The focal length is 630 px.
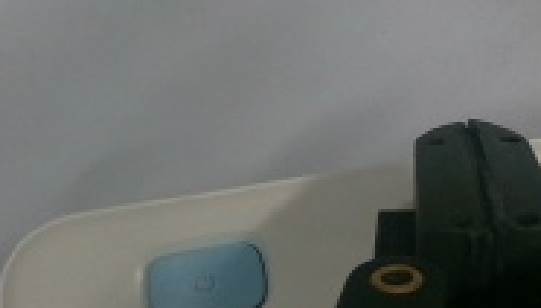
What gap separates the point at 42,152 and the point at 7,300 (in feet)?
0.14

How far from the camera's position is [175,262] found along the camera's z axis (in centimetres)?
10.8

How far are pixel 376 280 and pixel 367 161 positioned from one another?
72mm

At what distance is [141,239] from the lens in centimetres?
11.0

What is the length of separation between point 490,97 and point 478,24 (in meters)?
0.02

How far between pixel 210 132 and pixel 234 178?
12 mm

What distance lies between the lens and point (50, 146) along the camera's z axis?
0.15m

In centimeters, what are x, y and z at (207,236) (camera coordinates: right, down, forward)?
(-1.0, 1.4, 10.9)

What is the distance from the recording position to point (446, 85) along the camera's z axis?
5.73 inches

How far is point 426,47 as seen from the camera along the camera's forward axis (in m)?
0.15

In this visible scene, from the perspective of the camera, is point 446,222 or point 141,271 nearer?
point 446,222

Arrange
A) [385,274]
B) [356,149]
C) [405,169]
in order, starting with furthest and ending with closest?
[356,149], [405,169], [385,274]

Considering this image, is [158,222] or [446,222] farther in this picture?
[158,222]

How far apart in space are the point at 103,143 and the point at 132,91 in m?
0.01

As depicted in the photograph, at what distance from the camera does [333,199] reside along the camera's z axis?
11.0 cm

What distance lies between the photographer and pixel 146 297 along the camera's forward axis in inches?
4.24

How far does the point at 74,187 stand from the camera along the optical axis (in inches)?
5.65

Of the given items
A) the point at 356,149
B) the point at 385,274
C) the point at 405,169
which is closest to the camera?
the point at 385,274

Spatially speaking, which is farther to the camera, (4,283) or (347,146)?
(347,146)

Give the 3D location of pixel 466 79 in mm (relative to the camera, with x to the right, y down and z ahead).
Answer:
(47, -18, 146)

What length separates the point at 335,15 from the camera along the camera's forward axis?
0.15m

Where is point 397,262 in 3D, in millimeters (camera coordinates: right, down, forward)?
(15, 13, 75)

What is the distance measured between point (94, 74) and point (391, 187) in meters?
0.08
